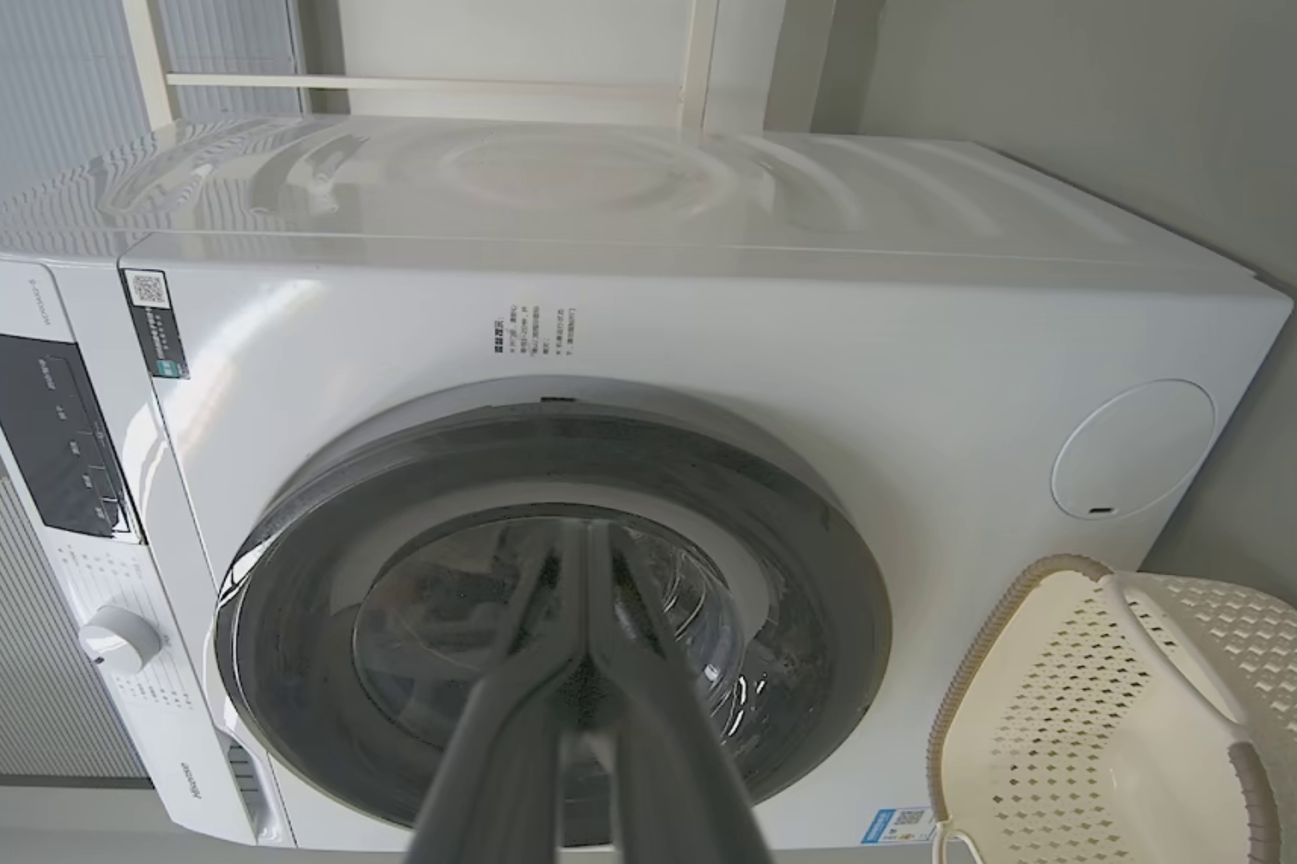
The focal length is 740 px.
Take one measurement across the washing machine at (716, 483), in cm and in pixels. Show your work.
Physical span ≈ 77.4 cm
Endpoints: (15, 483), (1188, 483)
Span in pixels = 1188 − 15 = 1173 px
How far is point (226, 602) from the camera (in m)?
0.455
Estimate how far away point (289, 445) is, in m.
0.459
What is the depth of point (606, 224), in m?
0.459
